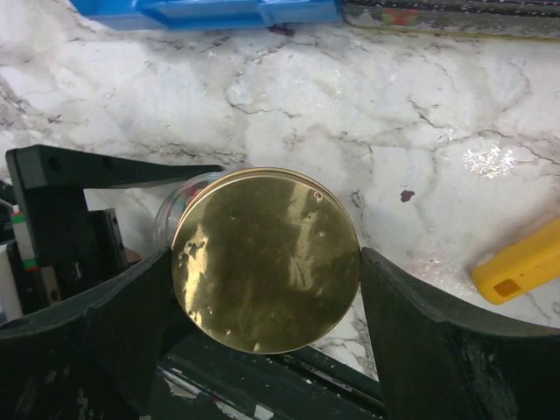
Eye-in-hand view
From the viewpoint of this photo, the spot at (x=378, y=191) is twenty-four centimetres away.
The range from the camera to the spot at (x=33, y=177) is seventeen centimetres.
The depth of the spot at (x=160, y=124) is twenty-seven centimetres.
